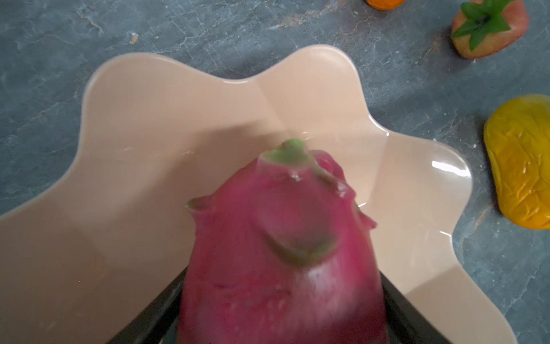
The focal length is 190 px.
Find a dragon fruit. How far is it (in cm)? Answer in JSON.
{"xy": [283, 282], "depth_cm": 5.7}
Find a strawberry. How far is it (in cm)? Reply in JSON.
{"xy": [489, 23], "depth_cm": 17.8}
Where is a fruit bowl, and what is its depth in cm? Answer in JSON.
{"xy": [98, 241], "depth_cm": 9.6}
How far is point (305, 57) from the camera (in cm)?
10.0
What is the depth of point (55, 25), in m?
0.134
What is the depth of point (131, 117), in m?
0.086
